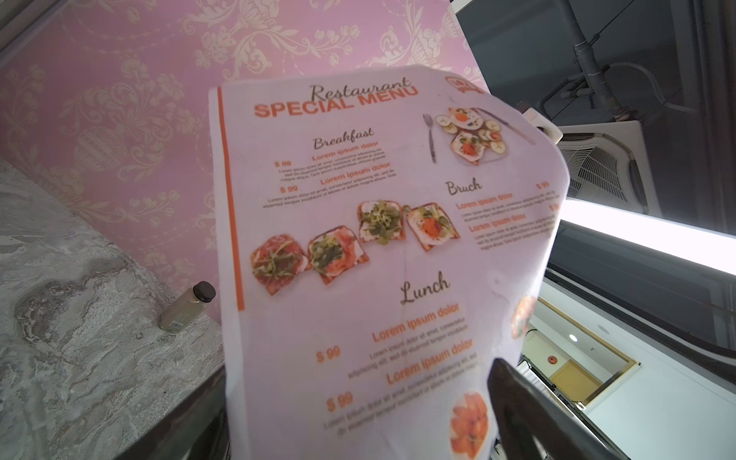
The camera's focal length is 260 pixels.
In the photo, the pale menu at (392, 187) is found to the right of the gripper.
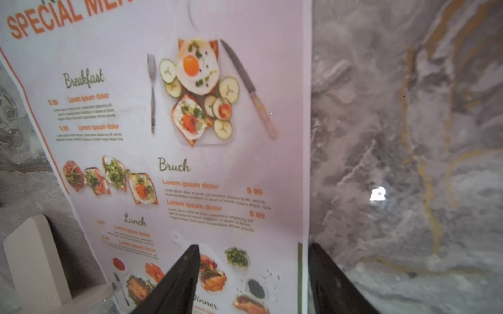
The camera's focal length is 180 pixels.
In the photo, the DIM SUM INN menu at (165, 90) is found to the left of the gripper.
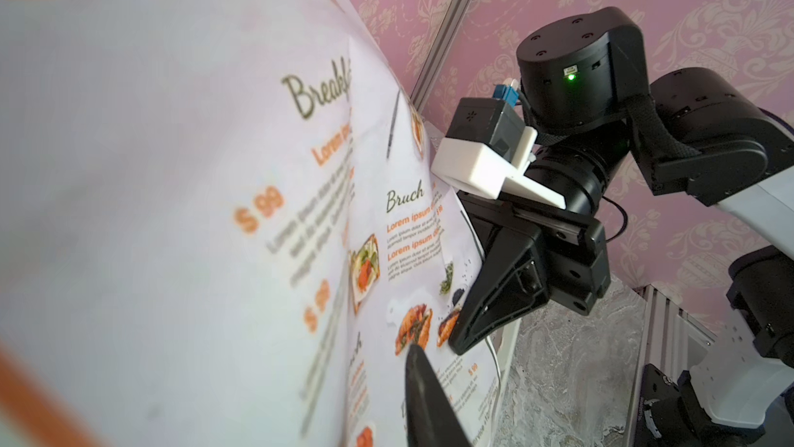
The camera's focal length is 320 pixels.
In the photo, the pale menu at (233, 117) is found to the left of the gripper.
